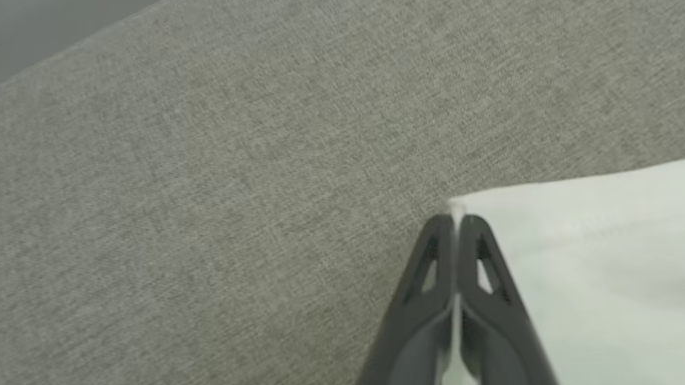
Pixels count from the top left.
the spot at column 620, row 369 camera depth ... 5 in.
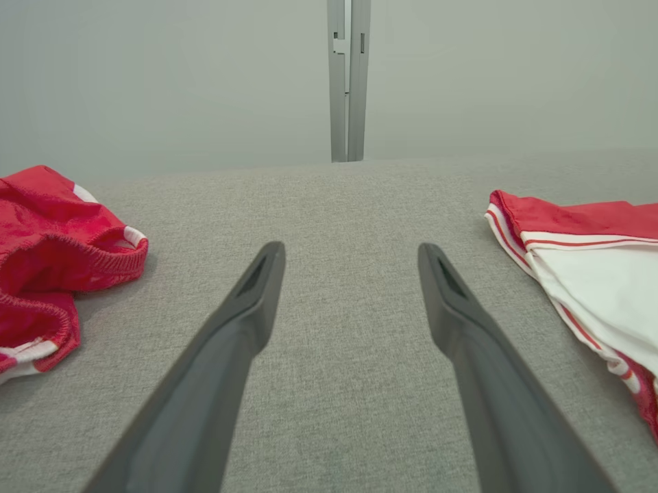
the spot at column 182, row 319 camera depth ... 9 in.
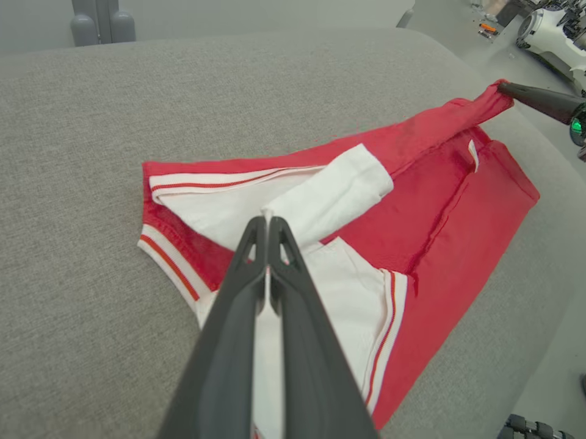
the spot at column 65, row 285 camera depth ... 6 in.
